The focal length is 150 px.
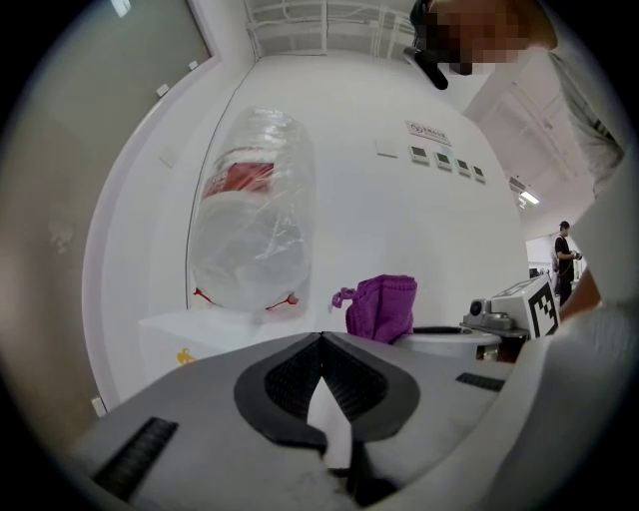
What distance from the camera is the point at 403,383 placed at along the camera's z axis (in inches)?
1.64

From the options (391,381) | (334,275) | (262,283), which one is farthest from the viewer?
(334,275)

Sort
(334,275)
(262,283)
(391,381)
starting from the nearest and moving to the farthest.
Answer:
(391,381), (262,283), (334,275)

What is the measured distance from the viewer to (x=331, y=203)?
0.474m

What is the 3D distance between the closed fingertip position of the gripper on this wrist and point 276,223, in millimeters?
148

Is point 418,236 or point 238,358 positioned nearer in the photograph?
point 238,358

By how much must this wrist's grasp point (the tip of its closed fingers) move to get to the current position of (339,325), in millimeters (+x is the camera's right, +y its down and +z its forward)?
(51, 152, 306)

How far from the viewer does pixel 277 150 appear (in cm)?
23.1

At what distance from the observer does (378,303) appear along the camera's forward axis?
0.114 metres

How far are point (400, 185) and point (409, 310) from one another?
0.541 meters

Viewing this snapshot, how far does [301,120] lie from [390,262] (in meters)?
0.721

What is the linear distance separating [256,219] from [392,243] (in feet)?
1.372

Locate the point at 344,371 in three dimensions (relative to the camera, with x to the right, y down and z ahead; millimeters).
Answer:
(15, 69, 76)

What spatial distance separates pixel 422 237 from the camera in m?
0.458

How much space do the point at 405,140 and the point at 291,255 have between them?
2.459 feet

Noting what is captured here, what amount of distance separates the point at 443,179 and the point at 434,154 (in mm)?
143

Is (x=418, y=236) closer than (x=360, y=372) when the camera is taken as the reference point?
No

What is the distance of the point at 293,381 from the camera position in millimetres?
68

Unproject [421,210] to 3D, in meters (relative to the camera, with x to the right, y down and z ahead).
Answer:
(0.370, -0.167, 0.474)

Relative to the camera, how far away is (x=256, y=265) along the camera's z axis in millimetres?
186

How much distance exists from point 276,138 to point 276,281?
0.262 m

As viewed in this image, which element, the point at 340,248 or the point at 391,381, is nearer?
the point at 391,381

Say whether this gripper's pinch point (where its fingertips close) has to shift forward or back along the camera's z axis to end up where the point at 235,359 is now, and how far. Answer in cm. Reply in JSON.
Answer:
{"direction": "back", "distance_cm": 5.0}

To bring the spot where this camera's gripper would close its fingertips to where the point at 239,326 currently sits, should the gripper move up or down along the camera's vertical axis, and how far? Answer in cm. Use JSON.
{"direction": "down", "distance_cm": 5.7}

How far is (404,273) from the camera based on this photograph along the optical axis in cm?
44.0

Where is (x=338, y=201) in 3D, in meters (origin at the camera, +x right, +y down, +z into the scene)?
(0.063, -0.181, 0.476)

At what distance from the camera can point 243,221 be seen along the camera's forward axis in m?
0.182
